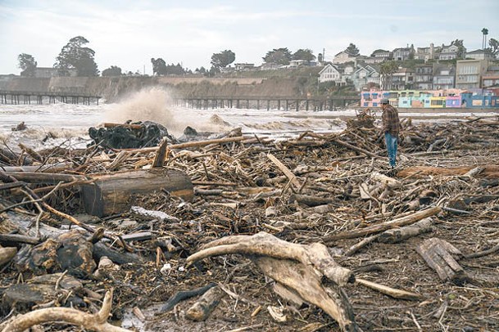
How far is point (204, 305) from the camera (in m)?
4.129
